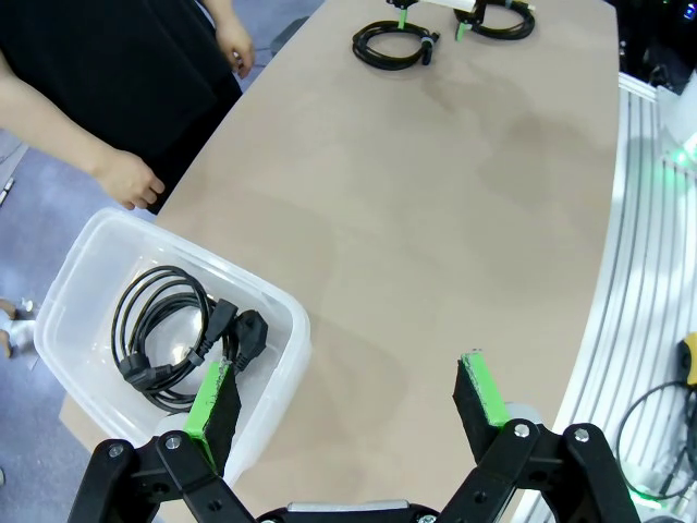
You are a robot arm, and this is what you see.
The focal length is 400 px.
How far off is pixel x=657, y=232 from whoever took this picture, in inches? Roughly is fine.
22
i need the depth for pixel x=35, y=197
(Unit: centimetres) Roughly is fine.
200
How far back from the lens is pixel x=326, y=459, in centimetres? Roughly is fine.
39
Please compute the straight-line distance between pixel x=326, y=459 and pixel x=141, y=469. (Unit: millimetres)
344
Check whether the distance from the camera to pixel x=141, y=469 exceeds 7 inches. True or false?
false
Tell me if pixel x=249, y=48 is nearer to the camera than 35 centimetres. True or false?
false
